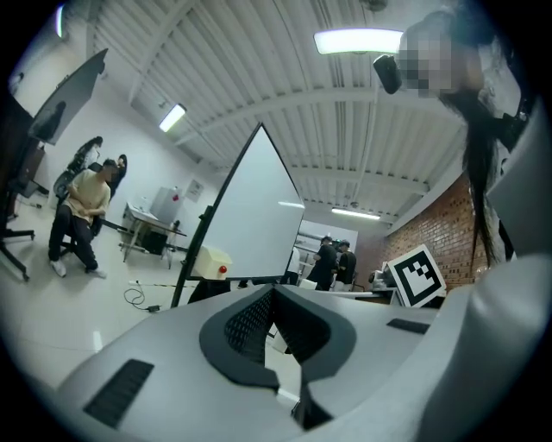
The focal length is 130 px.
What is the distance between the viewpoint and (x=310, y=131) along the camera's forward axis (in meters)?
1.87

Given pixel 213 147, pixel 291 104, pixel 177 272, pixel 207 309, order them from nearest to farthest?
pixel 207 309, pixel 291 104, pixel 177 272, pixel 213 147

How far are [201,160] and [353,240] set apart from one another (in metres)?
5.45

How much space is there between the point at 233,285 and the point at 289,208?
2551 millimetres

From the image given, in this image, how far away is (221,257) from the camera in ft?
1.71

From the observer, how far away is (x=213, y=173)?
395.2cm

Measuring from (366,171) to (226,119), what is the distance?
2.80 m

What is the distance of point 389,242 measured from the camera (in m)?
3.40

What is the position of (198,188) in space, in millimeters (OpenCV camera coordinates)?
(-2358, -986, 3615)

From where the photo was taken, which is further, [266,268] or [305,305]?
[266,268]

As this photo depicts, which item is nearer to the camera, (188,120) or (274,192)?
(274,192)

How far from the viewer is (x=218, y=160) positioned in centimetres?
350.7

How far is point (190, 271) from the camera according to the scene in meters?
0.47

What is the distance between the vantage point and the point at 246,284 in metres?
2.92

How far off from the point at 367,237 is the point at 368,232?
0.571 feet

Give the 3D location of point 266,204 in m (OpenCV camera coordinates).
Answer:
(-0.059, -0.114, 0.892)

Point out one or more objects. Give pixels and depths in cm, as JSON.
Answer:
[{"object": "box", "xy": [212, 259], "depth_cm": 46.2}]

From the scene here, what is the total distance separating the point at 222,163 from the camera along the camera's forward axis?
3.66 metres
